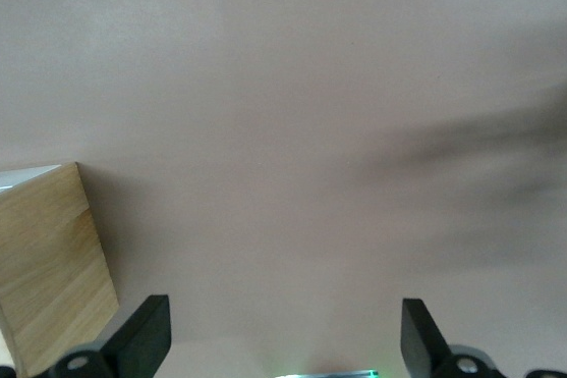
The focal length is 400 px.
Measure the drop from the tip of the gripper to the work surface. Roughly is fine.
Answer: 43 cm
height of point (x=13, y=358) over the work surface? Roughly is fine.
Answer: 20 cm
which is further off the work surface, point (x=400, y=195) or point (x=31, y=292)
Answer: point (x=31, y=292)
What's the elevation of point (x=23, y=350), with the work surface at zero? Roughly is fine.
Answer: 19 cm
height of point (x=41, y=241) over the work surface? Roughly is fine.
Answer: 11 cm
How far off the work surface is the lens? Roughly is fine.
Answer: 57 cm
